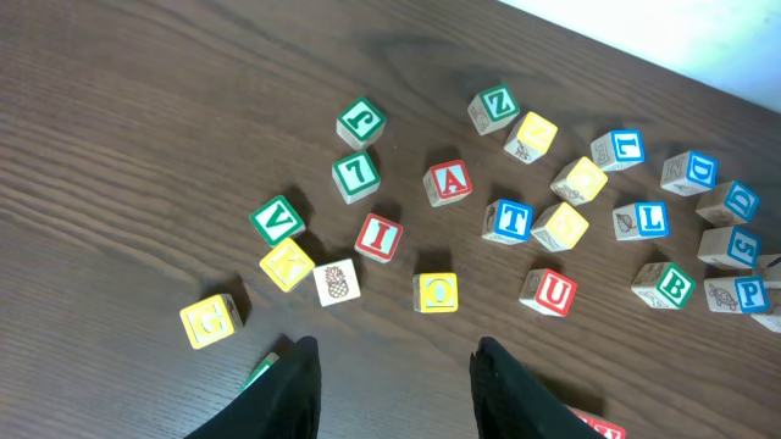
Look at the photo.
Prompt: If the yellow-faced cube at (286, 264) were turned to face the yellow cube at (435, 285), would it be facing to the right or left in the photo?
Response: right

Prompt: If the arm picks up the yellow-faced cube at (286, 264) and sets it down on the yellow cube at (435, 285), is its sideways motion in the image rightward?
Response: yes

